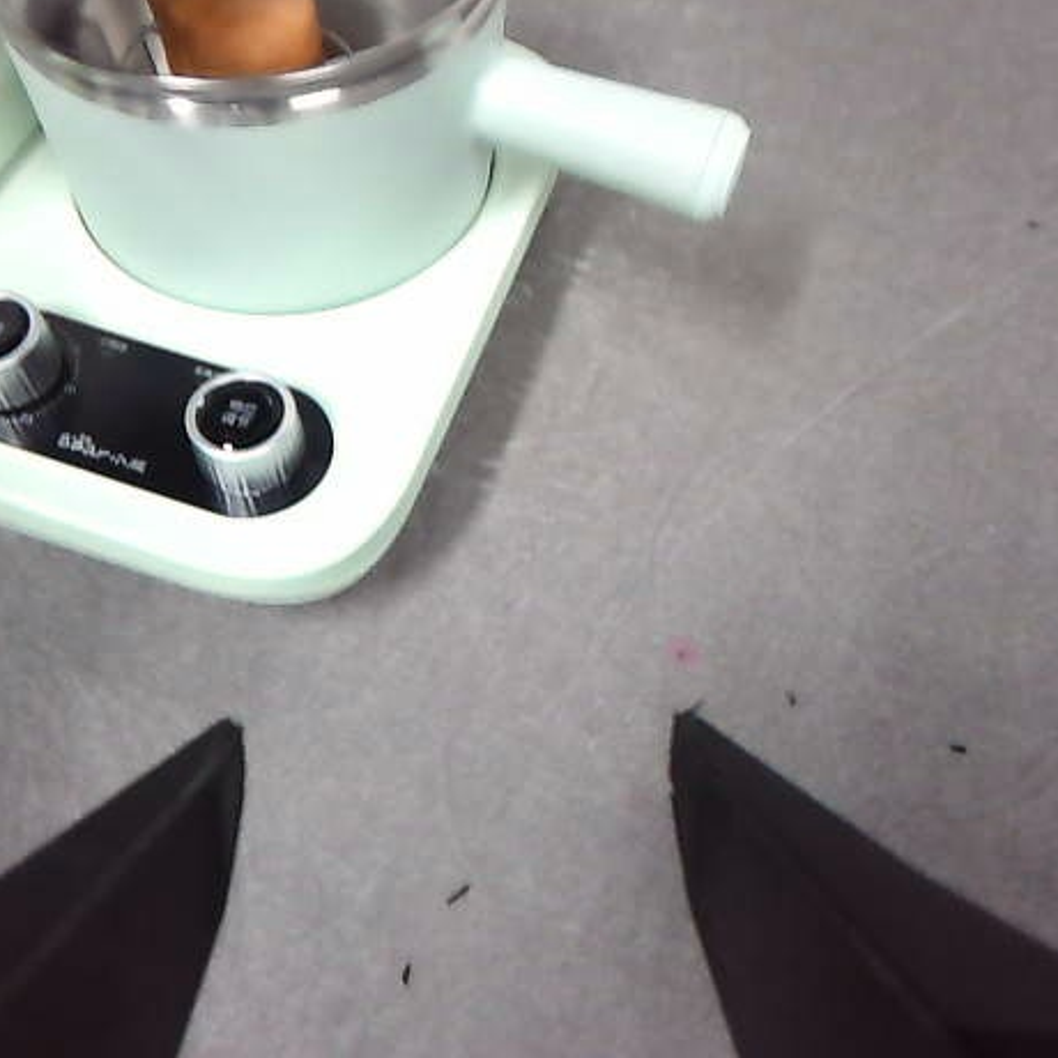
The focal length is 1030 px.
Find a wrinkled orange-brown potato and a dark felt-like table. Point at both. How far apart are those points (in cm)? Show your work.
Wrinkled orange-brown potato: at (231, 5), depth ≈ 30.8 cm
Dark felt-like table: at (893, 532), depth ≈ 37.1 cm
Offset in the image plane ≈ 27.3 cm
Depth offset = 37.1 − 30.8 = 6.3 cm
Total distance = √(offset in the image plane² + depth offset²) = √(27.3² + 6.3²) = 28.0 cm
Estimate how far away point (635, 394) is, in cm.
40.2
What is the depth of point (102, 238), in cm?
35.0
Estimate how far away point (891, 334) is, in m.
0.42
